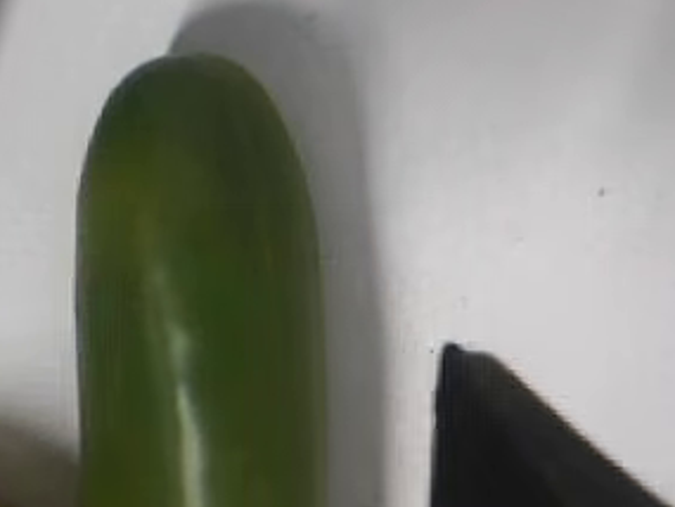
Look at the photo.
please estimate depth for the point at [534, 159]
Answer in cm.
Somewhere near 19.4 cm.

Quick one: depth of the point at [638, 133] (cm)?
That's 18.9 cm.

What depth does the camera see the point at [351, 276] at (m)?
Somewhere near 0.208 m.

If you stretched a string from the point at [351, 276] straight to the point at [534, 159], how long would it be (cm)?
Somewhere around 3.8 cm.

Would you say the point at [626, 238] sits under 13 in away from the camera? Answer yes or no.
Yes.

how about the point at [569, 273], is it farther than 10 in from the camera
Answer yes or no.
No.

